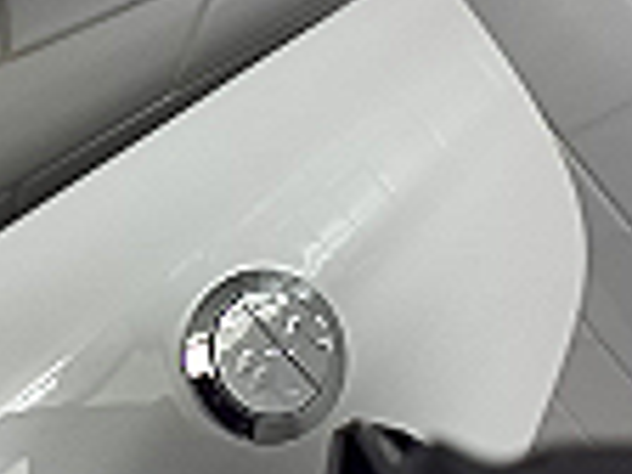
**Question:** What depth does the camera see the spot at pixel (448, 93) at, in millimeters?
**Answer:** 287

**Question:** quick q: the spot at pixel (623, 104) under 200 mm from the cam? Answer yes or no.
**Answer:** no

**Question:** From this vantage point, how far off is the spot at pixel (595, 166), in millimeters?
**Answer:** 355

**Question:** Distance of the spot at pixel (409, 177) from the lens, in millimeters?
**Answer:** 260

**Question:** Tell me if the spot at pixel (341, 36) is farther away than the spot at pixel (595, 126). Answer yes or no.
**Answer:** no

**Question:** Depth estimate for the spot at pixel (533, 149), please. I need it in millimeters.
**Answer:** 307

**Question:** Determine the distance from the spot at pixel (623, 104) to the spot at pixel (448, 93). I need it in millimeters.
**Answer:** 120

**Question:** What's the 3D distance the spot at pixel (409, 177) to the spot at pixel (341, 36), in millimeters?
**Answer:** 81

